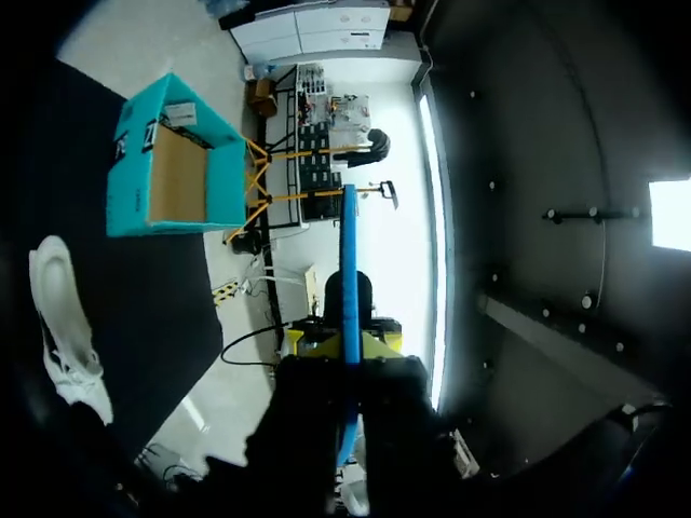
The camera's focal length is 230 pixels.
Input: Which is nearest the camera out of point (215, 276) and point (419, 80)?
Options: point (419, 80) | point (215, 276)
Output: point (215, 276)
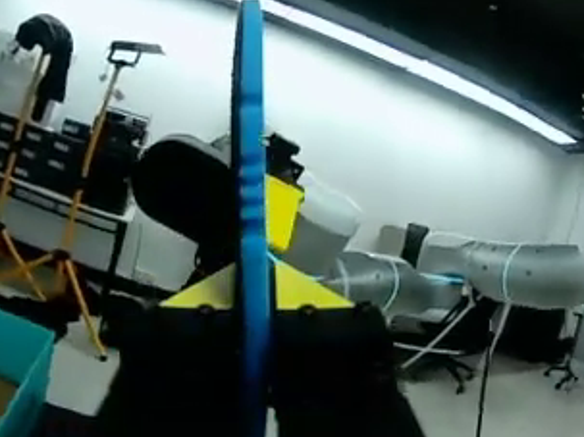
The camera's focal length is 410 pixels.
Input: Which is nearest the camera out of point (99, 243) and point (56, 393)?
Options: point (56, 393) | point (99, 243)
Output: point (56, 393)
